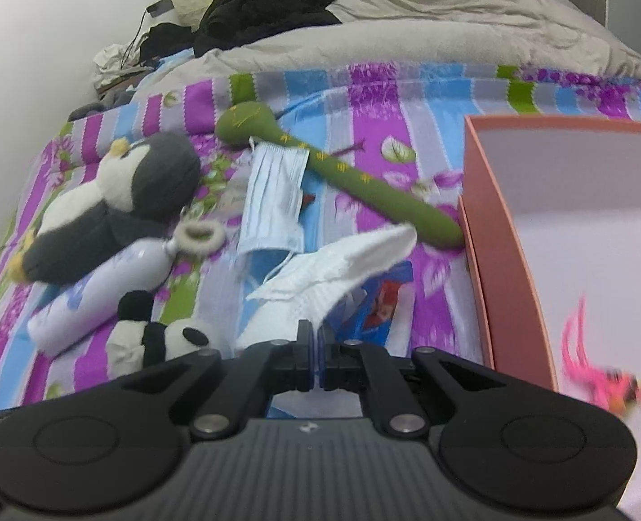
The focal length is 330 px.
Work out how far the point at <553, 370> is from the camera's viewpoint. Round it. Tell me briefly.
Roughly 4 inches from the viewpoint.

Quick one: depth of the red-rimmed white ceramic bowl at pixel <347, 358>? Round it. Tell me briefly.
I can't spot any red-rimmed white ceramic bowl.

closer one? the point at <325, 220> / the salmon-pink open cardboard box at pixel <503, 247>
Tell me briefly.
Looks like the salmon-pink open cardboard box at pixel <503, 247>.

